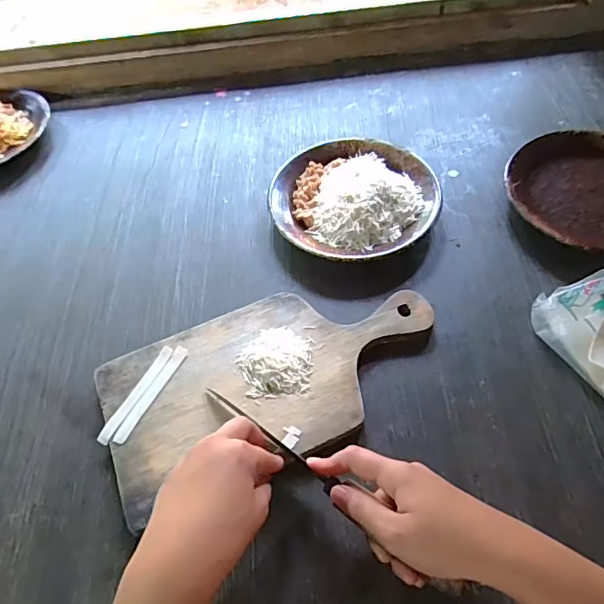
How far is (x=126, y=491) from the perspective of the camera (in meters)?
0.399

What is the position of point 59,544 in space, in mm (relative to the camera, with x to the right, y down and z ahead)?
(-194, 194, 393)

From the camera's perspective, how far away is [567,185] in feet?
1.866

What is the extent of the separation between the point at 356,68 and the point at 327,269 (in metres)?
0.383

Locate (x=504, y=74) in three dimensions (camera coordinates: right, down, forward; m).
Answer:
(0.292, -0.327, 0.709)

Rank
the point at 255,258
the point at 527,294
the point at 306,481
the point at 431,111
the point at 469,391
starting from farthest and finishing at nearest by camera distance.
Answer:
the point at 431,111 > the point at 255,258 > the point at 527,294 > the point at 469,391 > the point at 306,481

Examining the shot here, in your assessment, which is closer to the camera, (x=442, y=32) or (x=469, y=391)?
(x=469, y=391)

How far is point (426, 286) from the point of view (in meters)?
0.514

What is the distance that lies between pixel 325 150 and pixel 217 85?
245 mm

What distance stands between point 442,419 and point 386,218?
0.717ft

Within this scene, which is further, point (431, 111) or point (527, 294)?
point (431, 111)

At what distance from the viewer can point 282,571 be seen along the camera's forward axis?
0.371 metres

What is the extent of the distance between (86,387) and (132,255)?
0.165m

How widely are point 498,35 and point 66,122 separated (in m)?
0.634

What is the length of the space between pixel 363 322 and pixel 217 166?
1.006 ft

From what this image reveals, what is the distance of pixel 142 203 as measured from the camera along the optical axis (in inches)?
24.03

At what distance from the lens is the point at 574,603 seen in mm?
279

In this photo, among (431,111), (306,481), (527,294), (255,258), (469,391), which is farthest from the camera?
(431,111)

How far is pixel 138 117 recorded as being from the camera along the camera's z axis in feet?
2.335

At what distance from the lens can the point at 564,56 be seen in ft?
2.368

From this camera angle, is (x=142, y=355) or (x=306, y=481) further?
(x=142, y=355)

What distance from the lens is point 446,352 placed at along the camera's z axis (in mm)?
467

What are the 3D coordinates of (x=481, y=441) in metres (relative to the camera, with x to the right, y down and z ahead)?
(0.153, 0.119, 0.420)
